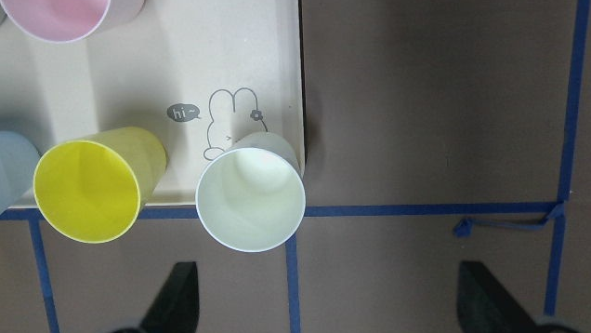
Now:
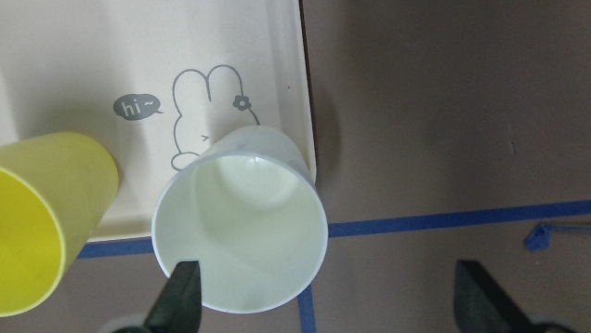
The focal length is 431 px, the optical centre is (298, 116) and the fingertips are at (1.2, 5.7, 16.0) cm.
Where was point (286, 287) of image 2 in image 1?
[276, 239]
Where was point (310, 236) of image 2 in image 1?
[295, 209]
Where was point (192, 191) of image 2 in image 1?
[220, 174]
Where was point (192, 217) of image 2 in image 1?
[219, 191]
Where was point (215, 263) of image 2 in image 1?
[231, 222]
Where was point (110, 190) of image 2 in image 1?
[161, 170]
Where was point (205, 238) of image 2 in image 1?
[226, 206]
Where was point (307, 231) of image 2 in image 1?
[294, 205]
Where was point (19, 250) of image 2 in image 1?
[100, 205]
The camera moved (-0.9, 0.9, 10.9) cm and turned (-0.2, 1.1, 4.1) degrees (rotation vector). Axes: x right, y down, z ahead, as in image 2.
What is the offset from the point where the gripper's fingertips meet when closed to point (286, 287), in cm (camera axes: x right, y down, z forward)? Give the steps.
Match in image 1: (276, 239)
Lens distortion: small
Corrected for the turn = (276, 239) rotated by (0.2, -1.1, -4.1) degrees = (277, 239)
Parallax in y = 239 - 287 = -48 px
Pixels from centre = 239 - 116 = 123 px
Depth = (focal length · move down - pixels from centre · move ahead) / parallax = (431 · 0.9 - 123 · 10.9) / (-48) = (387.9 - 1340.7) / (-48) = -952.8 / (-48) = 19.8 cm
Right of the camera = (x - centre x) · depth / focal length = (286 - 298) · 19.8 / 431 = -0.6 cm
Down from the camera = (y - centre y) · depth / focal length = (287 - 116) · 19.8 / 431 = 7.9 cm
From the fingertips = (right, down, depth) - fingertips = (-0.6, 7.9, 19.8) - (1.2, 5.7, 16.0) = (-1.8, 2.2, 3.8) cm
Between the fingers? no
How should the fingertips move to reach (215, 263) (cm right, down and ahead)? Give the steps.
Match in image 1: (231, 222)
Lens distortion: small
Corrected for the turn = (231, 222) rotated by (0.2, -1.1, -4.1) degrees = (230, 226)
Parallax in y = 226 - 263 = -37 px
Pixels from centre = 226 - 116 = 110 px
Depth = (focal length · move down - pixels from centre · move ahead) / parallax = (431 · 0.9 - 110 · 10.9) / (-37) = (387.9 - 1199) / (-37) = -811.1 / (-37) = 21.9 cm
Right of the camera = (x - centre x) · depth / focal length = (215 - 298) · 21.9 / 431 = -4.2 cm
Down from the camera = (y - centre y) · depth / focal length = (263 - 116) · 21.9 / 431 = 7.5 cm
From the fingertips = (right, down, depth) - fingertips = (-4.2, 7.5, 21.9) - (1.2, 5.7, 16.0) = (-5.4, 1.8, 5.9) cm
Between the fingers? no
